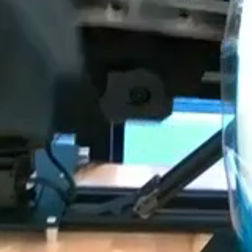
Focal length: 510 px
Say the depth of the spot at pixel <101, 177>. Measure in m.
0.672m
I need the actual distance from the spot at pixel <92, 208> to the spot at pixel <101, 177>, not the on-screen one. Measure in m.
0.092m
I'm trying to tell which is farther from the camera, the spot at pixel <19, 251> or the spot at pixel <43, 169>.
the spot at pixel <43, 169>
